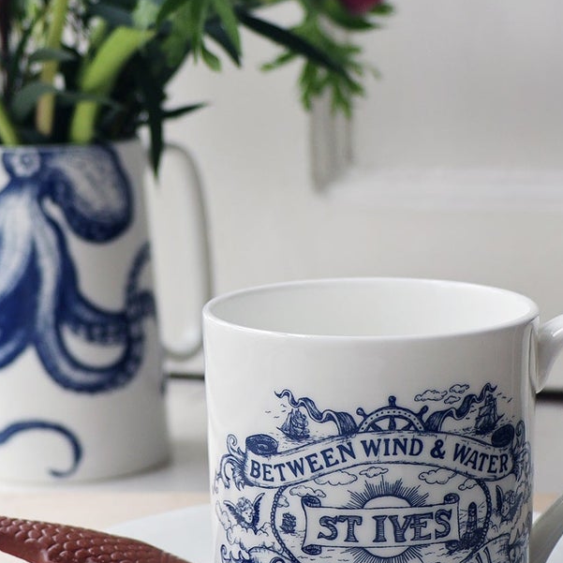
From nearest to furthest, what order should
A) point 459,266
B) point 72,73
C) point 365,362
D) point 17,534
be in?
1. point 365,362
2. point 17,534
3. point 72,73
4. point 459,266

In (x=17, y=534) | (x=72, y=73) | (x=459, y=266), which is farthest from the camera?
(x=459, y=266)

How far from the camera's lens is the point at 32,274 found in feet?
2.27

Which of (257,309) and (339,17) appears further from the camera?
(339,17)

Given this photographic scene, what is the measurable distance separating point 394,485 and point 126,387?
34cm

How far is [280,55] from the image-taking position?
32.9 inches

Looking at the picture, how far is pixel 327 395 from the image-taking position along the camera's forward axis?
39cm

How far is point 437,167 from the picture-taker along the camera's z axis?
34.6 inches

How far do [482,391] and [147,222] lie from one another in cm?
37

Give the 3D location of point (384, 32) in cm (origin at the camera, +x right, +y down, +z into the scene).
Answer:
(6, -15, 87)

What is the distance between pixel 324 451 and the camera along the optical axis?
15.4 inches

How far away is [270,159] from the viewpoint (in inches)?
35.3

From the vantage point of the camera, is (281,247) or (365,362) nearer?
(365,362)

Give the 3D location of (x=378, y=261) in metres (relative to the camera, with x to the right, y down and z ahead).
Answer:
(0.06, -0.01, 0.88)

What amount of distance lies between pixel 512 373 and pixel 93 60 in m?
0.36

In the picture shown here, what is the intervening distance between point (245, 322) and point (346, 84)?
0.36m

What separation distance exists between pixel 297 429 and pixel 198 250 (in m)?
0.40

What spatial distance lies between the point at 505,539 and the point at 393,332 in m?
0.10

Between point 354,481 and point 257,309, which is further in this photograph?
point 257,309

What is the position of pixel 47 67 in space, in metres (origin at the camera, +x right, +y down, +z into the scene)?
(-0.12, -0.11, 0.70)

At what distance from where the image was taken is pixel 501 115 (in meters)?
0.86

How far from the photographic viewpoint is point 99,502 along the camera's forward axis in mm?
610

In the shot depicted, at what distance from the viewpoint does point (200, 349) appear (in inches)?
32.8
